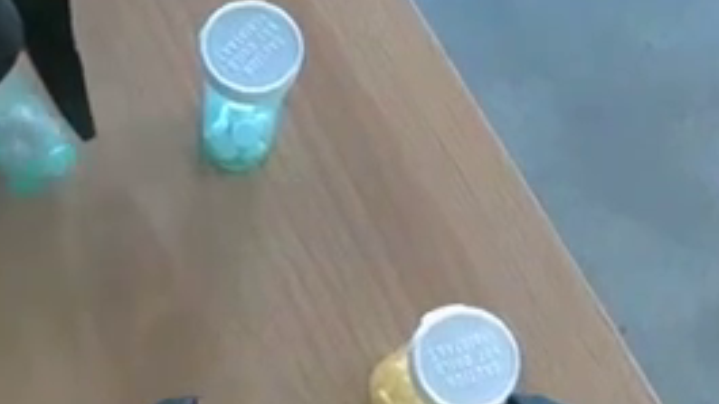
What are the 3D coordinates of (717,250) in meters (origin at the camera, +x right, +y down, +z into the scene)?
(0.563, 0.081, 1.439)

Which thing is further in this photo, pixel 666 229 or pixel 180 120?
pixel 666 229

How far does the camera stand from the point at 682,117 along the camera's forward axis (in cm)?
150.2

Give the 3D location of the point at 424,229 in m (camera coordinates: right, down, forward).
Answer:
(0.021, 0.009, 0.294)

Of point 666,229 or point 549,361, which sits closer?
point 549,361

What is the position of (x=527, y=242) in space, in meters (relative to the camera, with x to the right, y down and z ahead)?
(0.055, 0.014, 0.299)

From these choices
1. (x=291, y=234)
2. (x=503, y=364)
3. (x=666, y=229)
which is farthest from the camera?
(x=666, y=229)

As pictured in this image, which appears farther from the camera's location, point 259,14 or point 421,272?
point 421,272

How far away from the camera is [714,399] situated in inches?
53.48

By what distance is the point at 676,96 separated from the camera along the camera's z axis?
1514 millimetres

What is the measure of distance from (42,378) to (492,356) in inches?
5.18

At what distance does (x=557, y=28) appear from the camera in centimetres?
151.1

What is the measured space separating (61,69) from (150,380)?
9.5 centimetres

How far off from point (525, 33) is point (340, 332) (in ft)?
4.226

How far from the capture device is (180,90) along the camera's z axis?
29.1cm

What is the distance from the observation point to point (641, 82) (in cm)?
150.8

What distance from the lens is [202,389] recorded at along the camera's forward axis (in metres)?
0.262

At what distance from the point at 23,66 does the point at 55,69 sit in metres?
0.038

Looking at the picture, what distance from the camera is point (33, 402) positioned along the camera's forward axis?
247 millimetres

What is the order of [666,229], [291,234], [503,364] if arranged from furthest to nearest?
[666,229], [291,234], [503,364]

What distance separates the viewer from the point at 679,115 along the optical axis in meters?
1.503

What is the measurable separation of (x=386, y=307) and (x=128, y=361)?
0.083 meters

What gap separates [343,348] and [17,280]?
0.336 ft
